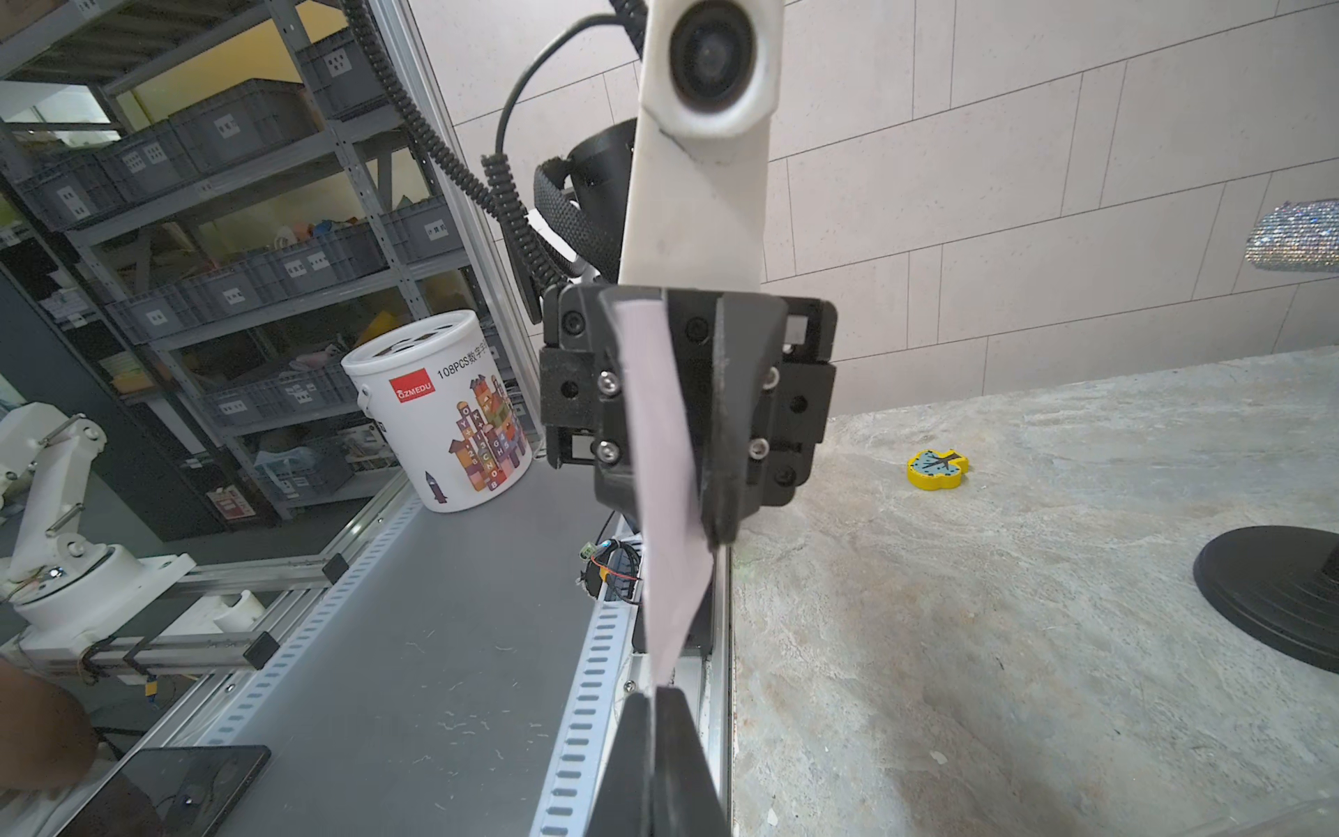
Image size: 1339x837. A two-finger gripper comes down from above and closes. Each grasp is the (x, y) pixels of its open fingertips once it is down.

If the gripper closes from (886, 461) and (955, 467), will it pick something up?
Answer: No

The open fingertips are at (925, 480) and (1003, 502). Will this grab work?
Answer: No

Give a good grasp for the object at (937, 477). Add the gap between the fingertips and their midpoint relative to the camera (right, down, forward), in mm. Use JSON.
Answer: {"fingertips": [[897, 469], [978, 475]], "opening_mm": 73, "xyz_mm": [303, 27, 494]}

